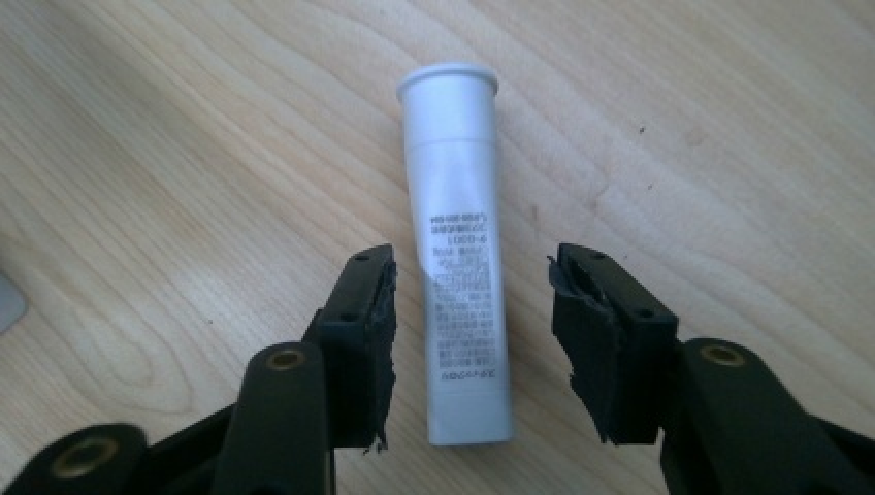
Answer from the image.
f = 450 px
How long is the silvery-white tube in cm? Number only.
8.8
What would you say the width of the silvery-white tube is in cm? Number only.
1.8
